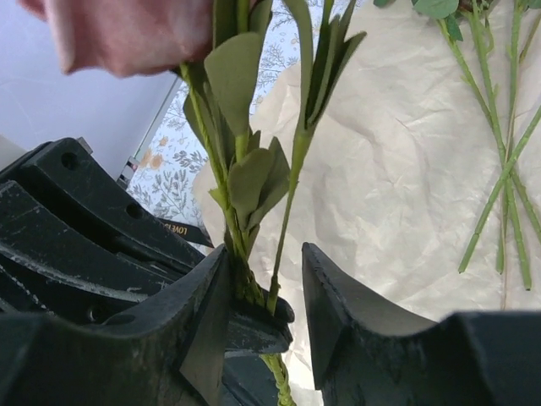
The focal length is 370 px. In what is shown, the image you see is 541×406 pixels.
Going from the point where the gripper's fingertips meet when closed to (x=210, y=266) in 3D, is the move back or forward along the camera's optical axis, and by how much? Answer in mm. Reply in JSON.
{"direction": "back", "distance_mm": 34}

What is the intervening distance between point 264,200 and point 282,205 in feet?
1.043

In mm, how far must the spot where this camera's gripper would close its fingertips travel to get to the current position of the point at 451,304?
260

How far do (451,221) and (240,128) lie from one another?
1.017ft

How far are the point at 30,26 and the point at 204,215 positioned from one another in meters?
0.405

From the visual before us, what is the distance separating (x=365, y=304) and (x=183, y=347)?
4.2 cm

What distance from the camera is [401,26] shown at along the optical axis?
17.27 inches

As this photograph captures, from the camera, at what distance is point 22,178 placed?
14.1 centimetres

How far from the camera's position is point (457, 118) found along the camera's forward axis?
0.373m

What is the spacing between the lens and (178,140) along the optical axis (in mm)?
617

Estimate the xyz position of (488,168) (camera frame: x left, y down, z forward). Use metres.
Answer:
(-0.207, -0.032, 0.346)

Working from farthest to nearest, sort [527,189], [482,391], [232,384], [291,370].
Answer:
[232,384]
[291,370]
[527,189]
[482,391]

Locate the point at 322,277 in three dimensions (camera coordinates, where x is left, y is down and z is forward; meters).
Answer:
(-0.015, 0.022, 0.105)

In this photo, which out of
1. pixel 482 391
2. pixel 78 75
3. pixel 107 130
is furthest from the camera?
pixel 107 130

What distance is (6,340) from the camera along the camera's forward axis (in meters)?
0.033

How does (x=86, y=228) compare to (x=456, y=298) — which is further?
(x=456, y=298)

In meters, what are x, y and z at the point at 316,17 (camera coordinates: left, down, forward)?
(-0.065, -0.262, 0.518)

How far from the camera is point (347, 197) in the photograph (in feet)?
1.346

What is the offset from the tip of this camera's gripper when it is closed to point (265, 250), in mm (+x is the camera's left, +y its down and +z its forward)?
(4, 36, 276)

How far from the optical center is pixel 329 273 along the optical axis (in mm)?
108

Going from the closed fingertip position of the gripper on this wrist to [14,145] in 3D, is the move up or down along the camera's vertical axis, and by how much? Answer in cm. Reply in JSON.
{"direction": "up", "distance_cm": 4.4}

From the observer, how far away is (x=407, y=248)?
36.7cm

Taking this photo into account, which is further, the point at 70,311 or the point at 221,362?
the point at 70,311

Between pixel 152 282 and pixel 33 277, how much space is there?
0.137ft

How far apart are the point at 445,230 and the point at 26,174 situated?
340mm

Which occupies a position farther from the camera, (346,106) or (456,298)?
(346,106)

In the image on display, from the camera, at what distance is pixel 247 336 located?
14.5 cm
